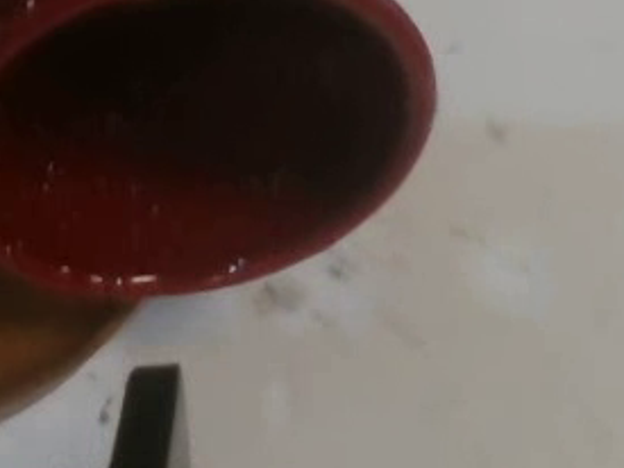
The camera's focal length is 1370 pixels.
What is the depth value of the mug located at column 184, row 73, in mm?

approx. 334mm

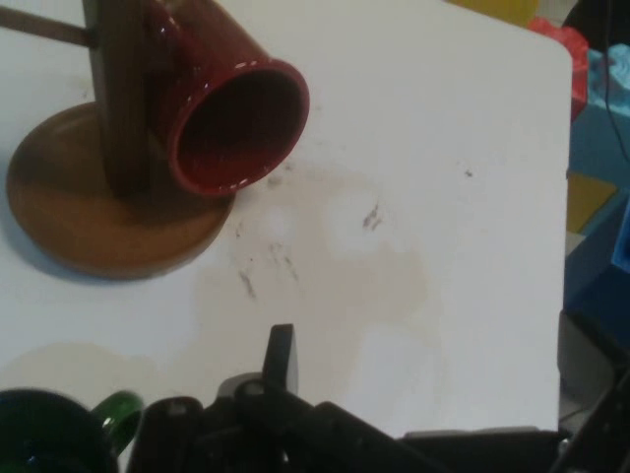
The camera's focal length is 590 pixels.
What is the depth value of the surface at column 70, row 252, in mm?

approx. 377mm

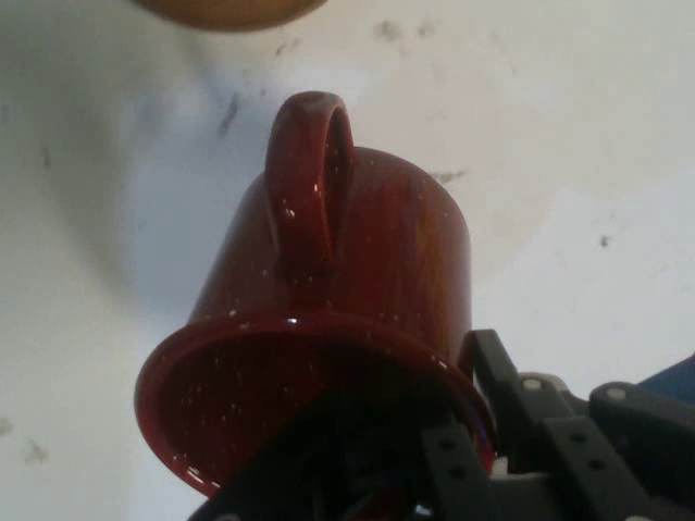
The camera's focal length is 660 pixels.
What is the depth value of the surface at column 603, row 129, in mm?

approx. 373mm

